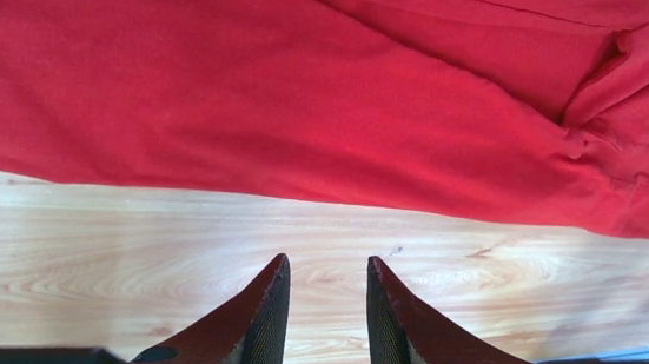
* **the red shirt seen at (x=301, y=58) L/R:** left
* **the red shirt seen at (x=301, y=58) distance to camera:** 22.3cm
